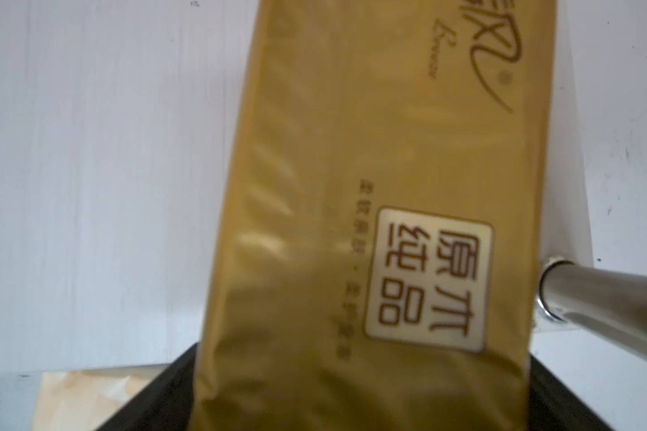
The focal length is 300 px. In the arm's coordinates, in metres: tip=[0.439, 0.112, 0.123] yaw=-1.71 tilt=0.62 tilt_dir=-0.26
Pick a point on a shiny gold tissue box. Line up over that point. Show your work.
Shiny gold tissue box: at (377, 204)
Spot straight below the gripper: (336, 320)
Gap right in the image ≈ 0.002 m
Gap up in the image ≈ 0.043 m
Image right, in the arm's axes = (cos(yaw), sin(yaw)) = (cos(-1.71), sin(-1.71)) = (-0.139, -0.990)
Image up, in the arm's axes = (-sin(yaw), cos(yaw)) = (0.990, -0.139)
Move = gap right · image right + gap up · image up = 0.002 · (-0.139, -0.990) + 0.043 · (0.990, -0.139) = (0.042, -0.008) m
New position = tip + move = (0.439, 0.112) + (0.042, -0.008) = (0.481, 0.104) m
Length of the move = √(0.042² + (-0.008)²) = 0.043 m
Lined up before moving (within 0.02 m)? 0.043 ≥ 0.02, so no
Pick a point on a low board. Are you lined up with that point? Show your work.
Low board: at (48, 110)
Spot straight below the gripper: (336, 320)
Gap right in the image ≈ -0.136 m
Gap up in the image ≈ 0.089 m
Image right, in the arm's axes = (cos(yaw), sin(yaw)) = (cos(-1.71), sin(-1.71)) = (-0.139, -0.990)
Image up, in the arm's axes = (-sin(yaw), cos(yaw)) = (0.990, -0.139)
Move = gap right · image right + gap up · image up = -0.136 · (-0.139, -0.990) + 0.089 · (0.990, -0.139) = (0.107, 0.122) m
New position = tip + move = (0.439, 0.112) + (0.107, 0.122) = (0.546, 0.234) m
Length of the move = √(0.107² + 0.122²) = 0.162 m
Lined up (within 0.02 m)? 0.162 ≥ 0.02, so no
